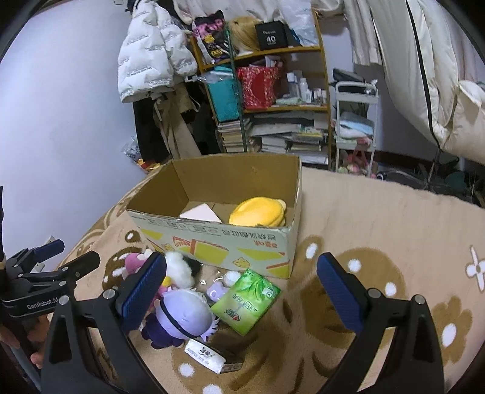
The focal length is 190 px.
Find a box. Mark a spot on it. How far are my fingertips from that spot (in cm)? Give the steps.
Where the fingertips would meet: pixel (243, 252), depth ≈ 12.9 cm
Box: pixel (212, 239), depth ≈ 21.5 cm
Ahead = object depth - fingertip depth = 21.5 - 12.9 = 8.6 cm
Right of the fingertips ≈ -3.6 cm
Down from the fingertips ≈ 0.8 cm
Straight-line distance = sqrt(ahead^2 + right^2 + down^2) = sqrt(8.6^2 + (-3.6)^2 + 0.8^2) = 9.4 cm
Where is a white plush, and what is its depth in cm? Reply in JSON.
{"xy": [180, 268], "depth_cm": 23.9}
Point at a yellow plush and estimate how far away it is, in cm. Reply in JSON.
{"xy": [258, 212], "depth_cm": 28.0}
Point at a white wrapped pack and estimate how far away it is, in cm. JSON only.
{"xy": [204, 356], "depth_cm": 13.1}
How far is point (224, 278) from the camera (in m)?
0.261
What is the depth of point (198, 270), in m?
0.276
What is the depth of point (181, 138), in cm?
113.2
